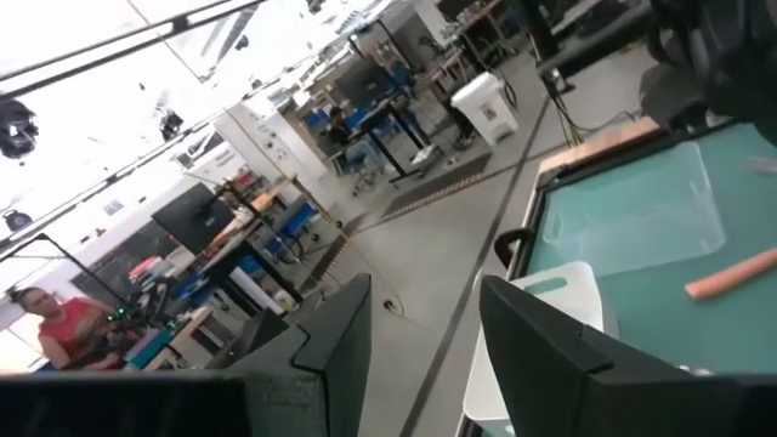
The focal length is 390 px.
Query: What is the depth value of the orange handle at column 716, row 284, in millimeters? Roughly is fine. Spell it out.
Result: Three hundred ninety-nine millimetres
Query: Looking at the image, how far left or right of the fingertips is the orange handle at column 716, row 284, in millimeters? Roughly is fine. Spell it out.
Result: Right: three hundred twenty-two millimetres
